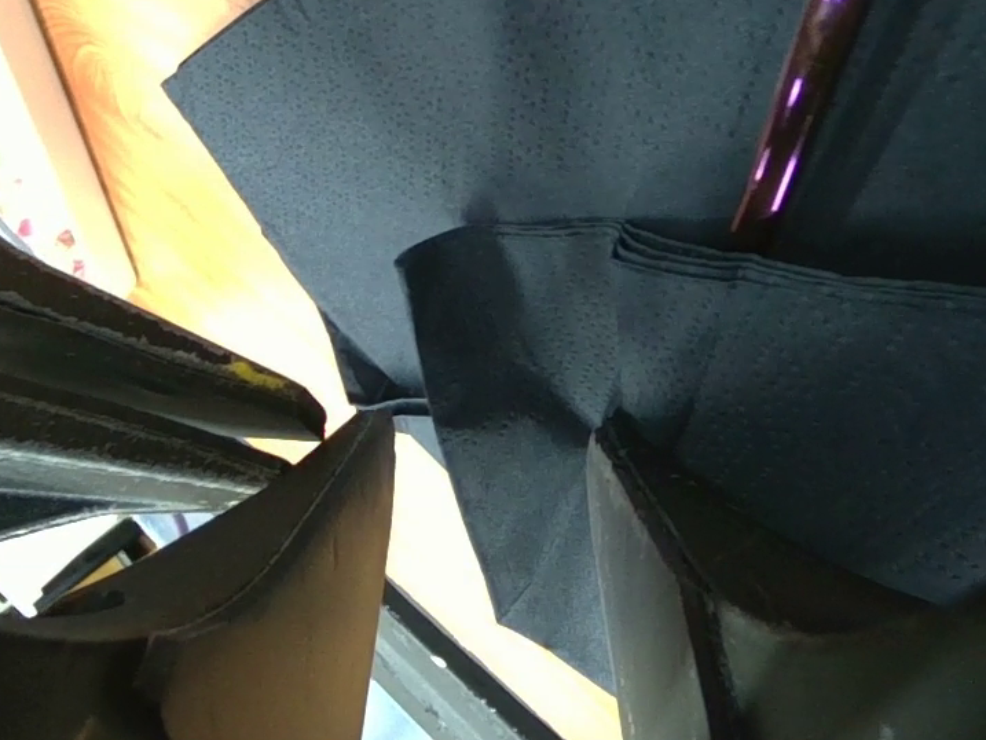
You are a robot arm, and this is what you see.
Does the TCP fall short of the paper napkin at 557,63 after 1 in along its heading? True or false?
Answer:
False.
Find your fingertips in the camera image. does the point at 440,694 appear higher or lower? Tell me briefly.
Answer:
The point at 440,694 is lower in the camera image.
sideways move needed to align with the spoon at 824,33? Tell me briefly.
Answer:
Roughly 1.2 in right.
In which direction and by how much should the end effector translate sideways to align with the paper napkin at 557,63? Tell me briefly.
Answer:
Close to 0.3 in right.
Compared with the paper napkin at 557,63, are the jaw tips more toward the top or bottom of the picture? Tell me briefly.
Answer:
The jaw tips are closer to the bottom edge than the paper napkin at 557,63.
